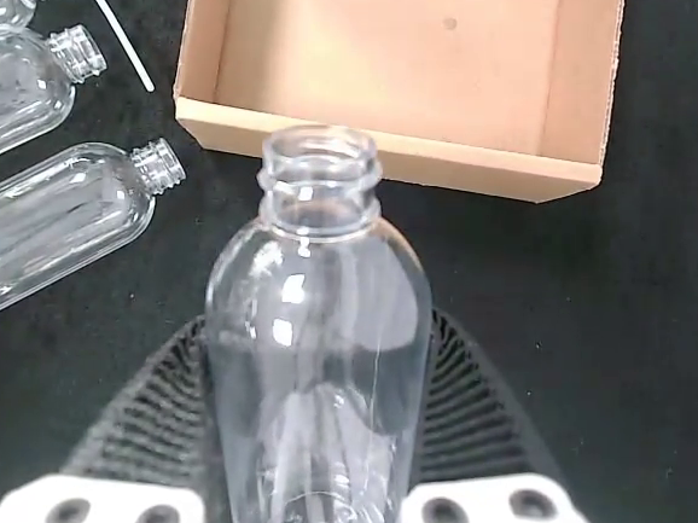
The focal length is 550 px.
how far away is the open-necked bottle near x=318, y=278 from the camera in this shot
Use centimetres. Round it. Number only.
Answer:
10
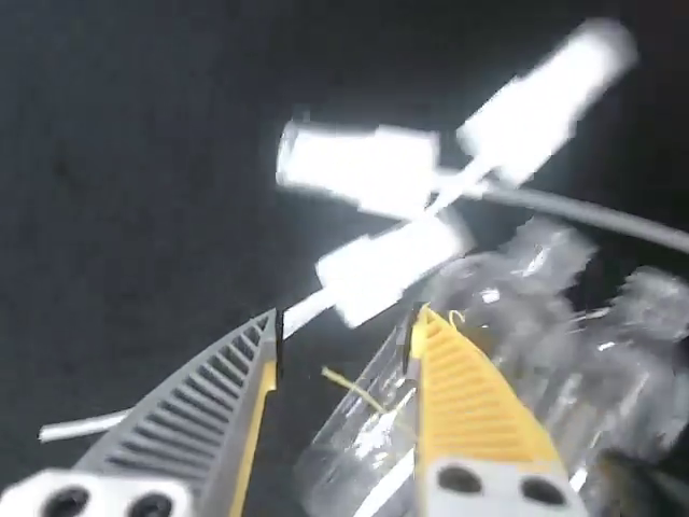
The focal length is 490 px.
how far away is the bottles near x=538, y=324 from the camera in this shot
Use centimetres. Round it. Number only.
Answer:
13
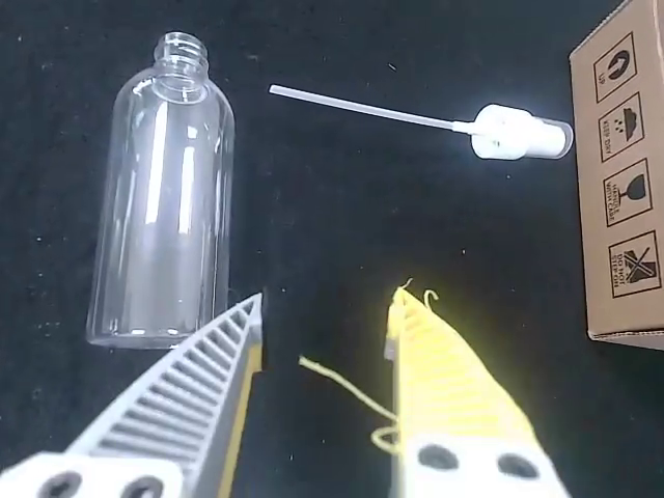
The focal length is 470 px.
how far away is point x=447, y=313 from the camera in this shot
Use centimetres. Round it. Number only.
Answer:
20
